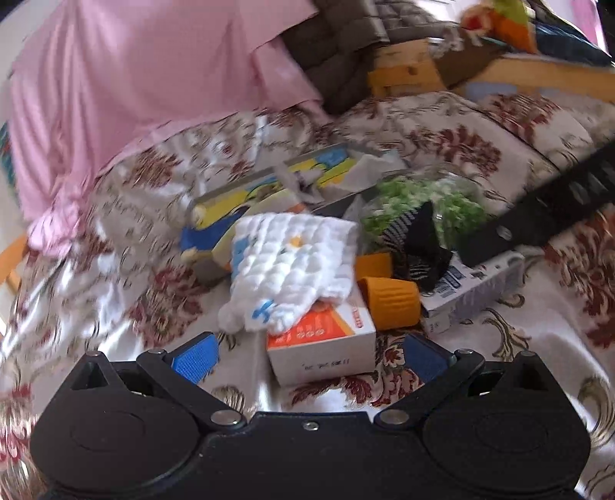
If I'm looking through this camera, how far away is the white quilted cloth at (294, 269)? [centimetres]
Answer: Close to 22.6 centimetres.
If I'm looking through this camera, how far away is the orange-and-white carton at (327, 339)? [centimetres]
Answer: Close to 19.2 centimetres.
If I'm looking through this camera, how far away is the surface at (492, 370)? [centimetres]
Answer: Close to 7.8 centimetres.
